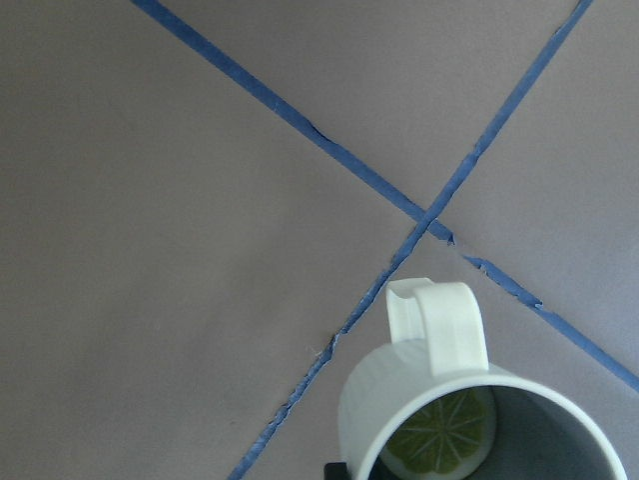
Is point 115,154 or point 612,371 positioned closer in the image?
point 115,154

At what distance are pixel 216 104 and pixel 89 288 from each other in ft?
0.476

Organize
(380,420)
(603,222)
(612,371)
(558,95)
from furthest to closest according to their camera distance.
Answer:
(612,371) > (603,222) > (558,95) > (380,420)

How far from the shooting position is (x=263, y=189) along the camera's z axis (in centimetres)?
31.2

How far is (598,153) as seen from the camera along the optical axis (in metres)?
0.354

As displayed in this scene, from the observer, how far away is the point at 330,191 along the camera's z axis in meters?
0.321

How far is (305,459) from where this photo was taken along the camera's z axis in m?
0.357

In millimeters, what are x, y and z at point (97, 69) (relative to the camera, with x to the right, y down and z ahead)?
(-134, -105, 280)

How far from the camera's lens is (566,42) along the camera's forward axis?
332mm

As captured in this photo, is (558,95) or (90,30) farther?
(558,95)

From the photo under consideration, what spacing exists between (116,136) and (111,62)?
0.044m

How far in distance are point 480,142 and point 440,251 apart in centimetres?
8.4

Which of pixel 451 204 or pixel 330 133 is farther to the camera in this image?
pixel 451 204

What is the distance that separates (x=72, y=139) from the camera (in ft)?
0.933

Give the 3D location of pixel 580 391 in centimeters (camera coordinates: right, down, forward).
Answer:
(22.3, 12.7, 39.6)

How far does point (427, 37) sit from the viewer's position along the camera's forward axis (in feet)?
1.027

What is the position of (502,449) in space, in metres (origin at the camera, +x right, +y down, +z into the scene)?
(0.073, 0.083, 0.186)

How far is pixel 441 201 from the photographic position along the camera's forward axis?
33.8cm

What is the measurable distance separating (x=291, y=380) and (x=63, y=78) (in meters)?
0.248

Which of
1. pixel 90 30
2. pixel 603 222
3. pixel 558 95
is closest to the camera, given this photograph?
pixel 90 30

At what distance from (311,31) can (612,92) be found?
231 mm

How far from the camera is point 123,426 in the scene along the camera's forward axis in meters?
0.325
